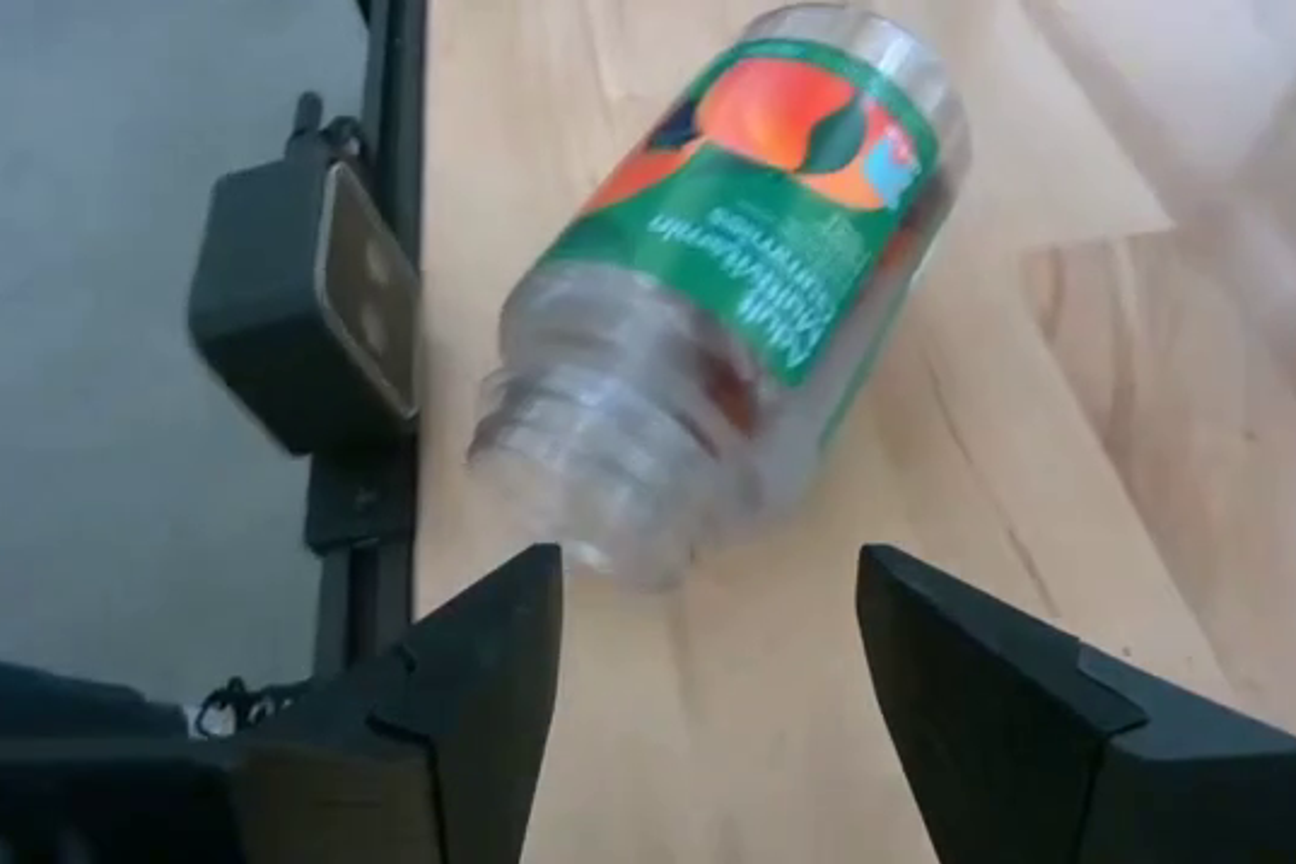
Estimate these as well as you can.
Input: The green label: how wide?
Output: ~49mm
